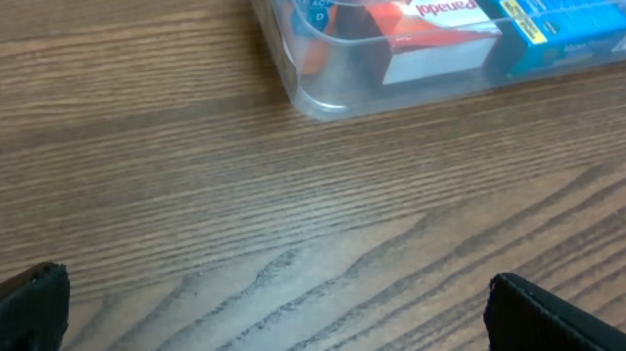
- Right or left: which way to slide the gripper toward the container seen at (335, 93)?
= right
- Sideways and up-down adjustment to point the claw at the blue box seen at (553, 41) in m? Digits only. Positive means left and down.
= (-0.156, -0.012)
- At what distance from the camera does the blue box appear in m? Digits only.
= 0.242
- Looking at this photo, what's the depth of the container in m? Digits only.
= 0.222
